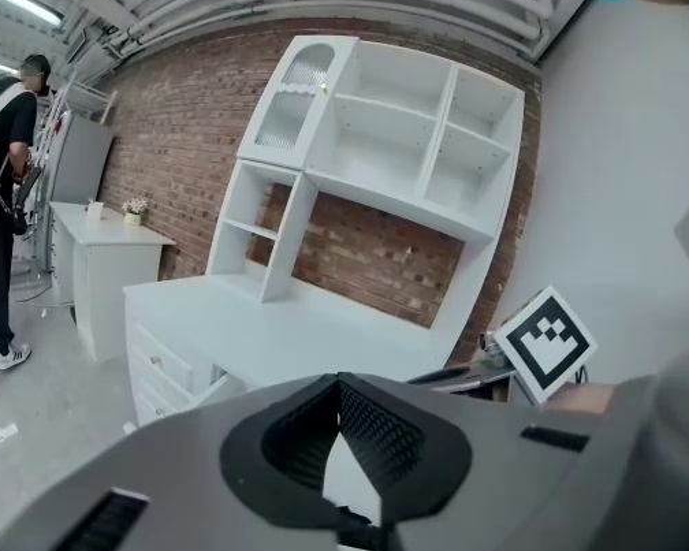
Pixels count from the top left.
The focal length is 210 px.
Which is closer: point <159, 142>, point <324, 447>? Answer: point <324, 447>
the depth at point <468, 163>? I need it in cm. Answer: 73.7
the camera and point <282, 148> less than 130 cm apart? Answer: yes
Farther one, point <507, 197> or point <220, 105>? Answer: point <220, 105>
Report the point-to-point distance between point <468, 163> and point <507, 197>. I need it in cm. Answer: 27.3
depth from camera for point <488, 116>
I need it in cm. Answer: 70.3
